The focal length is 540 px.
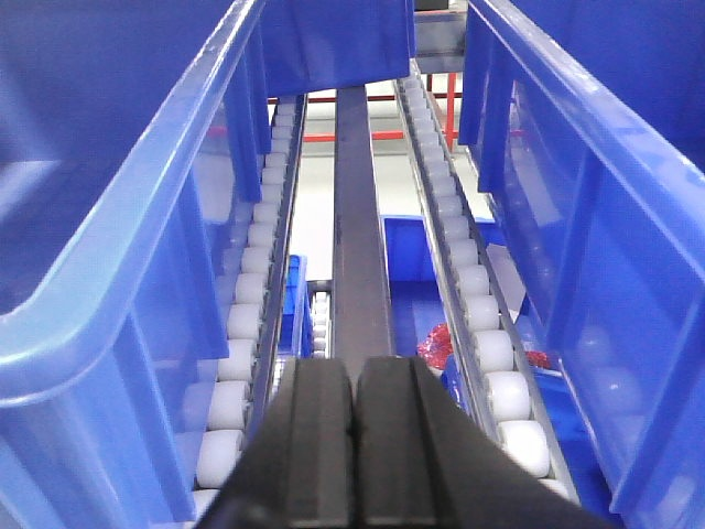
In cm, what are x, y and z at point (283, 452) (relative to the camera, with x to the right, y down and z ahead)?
(-1.0, 3.0, 8.1)

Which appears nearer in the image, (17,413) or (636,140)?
(17,413)

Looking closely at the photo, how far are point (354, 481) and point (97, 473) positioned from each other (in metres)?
0.131

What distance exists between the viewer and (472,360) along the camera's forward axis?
372mm

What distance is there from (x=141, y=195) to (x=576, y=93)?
19.5 cm

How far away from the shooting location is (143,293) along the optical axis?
0.642 feet

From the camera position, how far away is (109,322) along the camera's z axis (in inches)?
5.86

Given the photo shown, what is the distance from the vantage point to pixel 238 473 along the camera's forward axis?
7.6 cm

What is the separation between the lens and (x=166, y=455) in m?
0.223

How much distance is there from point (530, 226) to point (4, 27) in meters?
0.510

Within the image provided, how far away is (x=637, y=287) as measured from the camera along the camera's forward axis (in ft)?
0.778

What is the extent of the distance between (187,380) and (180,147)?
118 mm

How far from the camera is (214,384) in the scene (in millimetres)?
335

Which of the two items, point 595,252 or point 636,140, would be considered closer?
point 636,140

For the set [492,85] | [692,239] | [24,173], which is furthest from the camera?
[24,173]

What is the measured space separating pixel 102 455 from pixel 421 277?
111.4cm

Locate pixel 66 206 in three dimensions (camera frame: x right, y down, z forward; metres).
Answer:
(-0.270, -0.038, 0.519)

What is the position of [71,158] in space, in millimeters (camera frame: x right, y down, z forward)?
(-304, -96, 592)

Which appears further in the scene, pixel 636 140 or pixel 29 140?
pixel 29 140

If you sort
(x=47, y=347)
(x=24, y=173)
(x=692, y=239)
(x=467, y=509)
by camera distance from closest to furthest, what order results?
(x=467, y=509)
(x=47, y=347)
(x=692, y=239)
(x=24, y=173)

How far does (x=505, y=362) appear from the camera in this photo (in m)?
0.365

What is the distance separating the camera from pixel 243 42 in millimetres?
400

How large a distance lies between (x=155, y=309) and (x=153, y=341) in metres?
0.012
